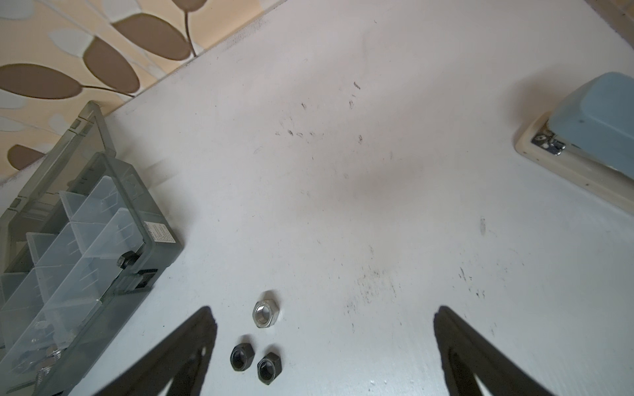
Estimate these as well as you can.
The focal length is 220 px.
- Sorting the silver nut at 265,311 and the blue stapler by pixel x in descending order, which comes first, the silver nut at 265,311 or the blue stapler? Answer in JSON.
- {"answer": "the blue stapler"}
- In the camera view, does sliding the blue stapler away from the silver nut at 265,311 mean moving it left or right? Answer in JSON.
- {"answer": "right"}
